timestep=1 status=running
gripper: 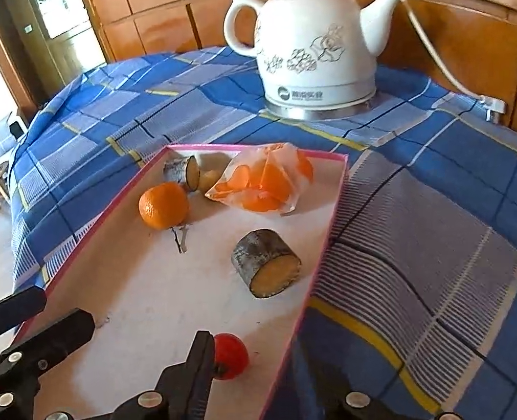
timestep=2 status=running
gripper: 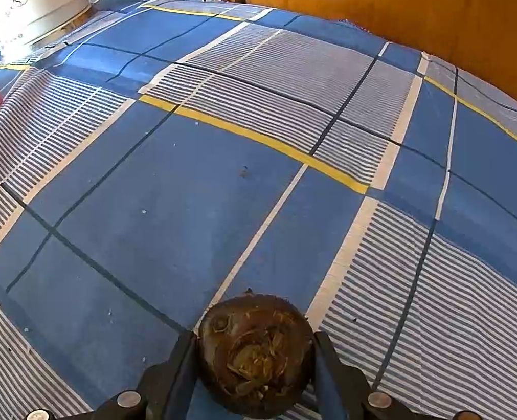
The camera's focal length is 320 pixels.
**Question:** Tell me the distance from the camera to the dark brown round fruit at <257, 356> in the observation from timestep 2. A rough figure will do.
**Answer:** 10 centimeters

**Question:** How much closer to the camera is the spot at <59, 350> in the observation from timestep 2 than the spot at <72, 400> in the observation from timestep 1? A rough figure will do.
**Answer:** 5 centimeters

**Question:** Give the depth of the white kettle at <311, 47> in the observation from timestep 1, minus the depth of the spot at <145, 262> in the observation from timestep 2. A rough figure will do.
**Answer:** 17 centimeters

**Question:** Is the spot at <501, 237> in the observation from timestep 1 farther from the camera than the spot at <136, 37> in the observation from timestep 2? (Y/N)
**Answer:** N

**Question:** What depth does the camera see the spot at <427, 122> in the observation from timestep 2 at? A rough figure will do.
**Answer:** 20 centimeters

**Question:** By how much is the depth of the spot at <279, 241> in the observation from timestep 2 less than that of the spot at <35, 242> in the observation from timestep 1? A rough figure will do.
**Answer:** 13 centimeters

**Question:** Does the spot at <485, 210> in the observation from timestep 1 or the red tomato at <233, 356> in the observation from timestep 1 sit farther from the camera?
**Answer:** The spot at <485, 210> in the observation from timestep 1

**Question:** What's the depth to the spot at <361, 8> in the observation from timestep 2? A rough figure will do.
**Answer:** 29 centimeters

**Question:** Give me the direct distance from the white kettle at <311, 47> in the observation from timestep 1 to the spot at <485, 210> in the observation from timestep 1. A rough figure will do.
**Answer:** 24 centimeters

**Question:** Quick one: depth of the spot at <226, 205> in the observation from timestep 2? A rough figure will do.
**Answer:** 16 centimeters

